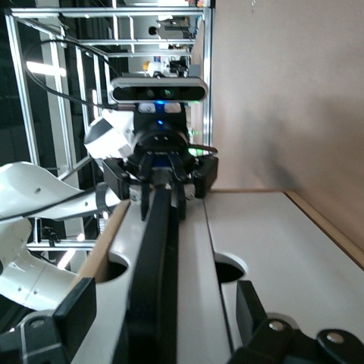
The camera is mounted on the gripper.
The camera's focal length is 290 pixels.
In the eye-in-hand camera, the up/down gap between the gripper's aim and the bar seen at [154, 257] is 0.7 in up.
The sideways correction needed to align the end effector with the bar seen at [154, 257] is 0.3 in left.
